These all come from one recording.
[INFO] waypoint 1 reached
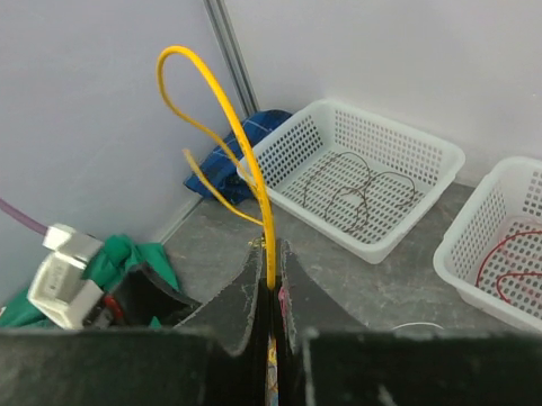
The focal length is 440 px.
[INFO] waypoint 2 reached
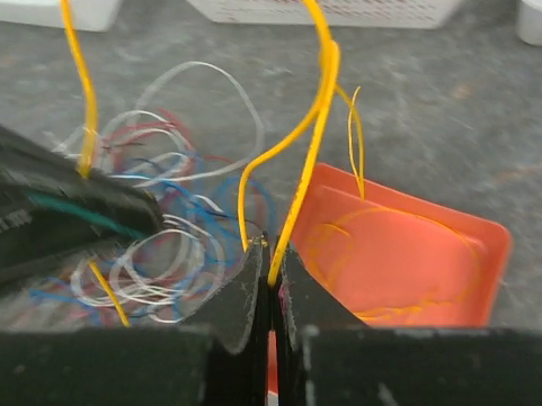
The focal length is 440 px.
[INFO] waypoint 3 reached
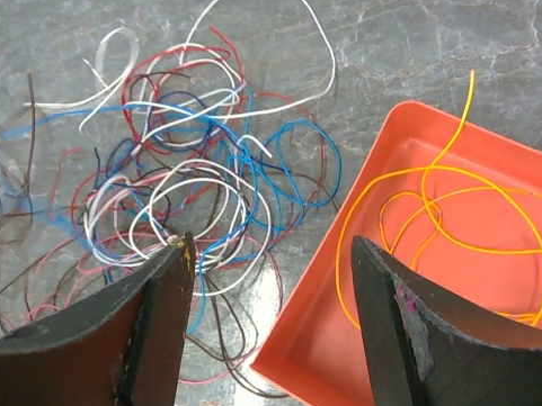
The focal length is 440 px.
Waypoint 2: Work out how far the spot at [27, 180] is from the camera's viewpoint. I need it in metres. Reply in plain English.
About 0.136 m from the camera.
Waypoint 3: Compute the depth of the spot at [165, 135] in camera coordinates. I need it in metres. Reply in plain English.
Estimated at 0.407 m.
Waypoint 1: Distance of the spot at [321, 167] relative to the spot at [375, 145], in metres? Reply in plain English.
Looks like 0.123 m.
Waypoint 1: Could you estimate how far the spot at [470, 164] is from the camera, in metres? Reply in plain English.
The spot at [470, 164] sits about 0.806 m away.
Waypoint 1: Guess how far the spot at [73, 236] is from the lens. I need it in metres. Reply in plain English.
Looks like 0.341 m.
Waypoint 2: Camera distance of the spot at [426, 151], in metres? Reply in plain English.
Its depth is about 0.445 m.
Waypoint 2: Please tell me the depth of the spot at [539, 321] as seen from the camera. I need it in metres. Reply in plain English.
Its depth is about 0.387 m.
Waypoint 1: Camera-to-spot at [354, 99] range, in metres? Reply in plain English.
Its depth is about 0.870 m.
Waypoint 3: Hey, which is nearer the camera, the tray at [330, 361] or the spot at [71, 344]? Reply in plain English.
The spot at [71, 344] is in front.
